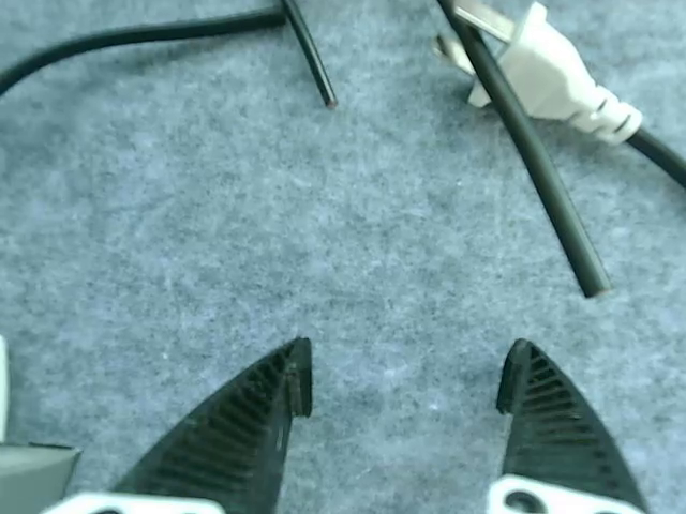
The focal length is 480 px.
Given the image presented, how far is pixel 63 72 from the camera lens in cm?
12.7

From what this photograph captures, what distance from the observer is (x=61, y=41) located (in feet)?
0.419

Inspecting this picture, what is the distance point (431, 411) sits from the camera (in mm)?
124

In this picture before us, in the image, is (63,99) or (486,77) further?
(63,99)

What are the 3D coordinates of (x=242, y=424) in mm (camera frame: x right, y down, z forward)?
(-20, 32, 91)

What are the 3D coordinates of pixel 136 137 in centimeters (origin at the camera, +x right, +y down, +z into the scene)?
(-5.6, -3.1, 12.7)

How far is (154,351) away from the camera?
4.96 inches

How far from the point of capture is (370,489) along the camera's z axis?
0.408ft

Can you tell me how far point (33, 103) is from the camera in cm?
12.7

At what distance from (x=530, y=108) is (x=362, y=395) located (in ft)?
0.270

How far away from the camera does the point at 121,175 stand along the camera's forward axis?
12.7 cm

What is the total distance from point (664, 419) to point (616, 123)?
75 millimetres

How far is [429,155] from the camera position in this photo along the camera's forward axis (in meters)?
0.125

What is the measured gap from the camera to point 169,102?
0.127m

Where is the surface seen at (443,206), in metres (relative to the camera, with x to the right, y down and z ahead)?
(0.024, -0.013, 0.124)

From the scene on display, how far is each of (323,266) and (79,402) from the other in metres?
0.073

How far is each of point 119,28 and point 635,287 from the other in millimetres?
148

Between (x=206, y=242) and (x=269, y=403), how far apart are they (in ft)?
0.160

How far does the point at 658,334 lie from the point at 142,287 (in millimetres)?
133
